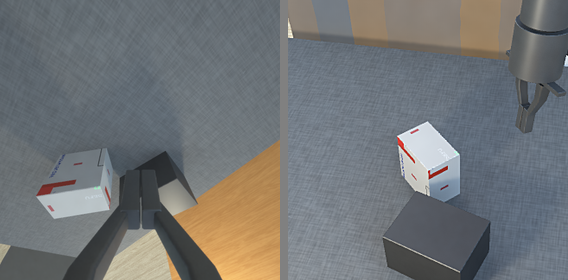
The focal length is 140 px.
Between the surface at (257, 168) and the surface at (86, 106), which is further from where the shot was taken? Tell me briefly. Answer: It would be the surface at (257, 168).
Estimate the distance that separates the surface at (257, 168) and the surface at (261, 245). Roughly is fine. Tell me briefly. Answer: I'd say 11 in.
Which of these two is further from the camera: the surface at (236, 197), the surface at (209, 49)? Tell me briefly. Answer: The surface at (236, 197) is further away.
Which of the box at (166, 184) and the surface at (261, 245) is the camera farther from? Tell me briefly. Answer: Looks like the surface at (261, 245).
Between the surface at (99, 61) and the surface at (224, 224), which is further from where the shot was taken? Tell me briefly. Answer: Looks like the surface at (224, 224).
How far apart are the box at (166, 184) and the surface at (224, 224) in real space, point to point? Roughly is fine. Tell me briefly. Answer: Estimated: 23 in.
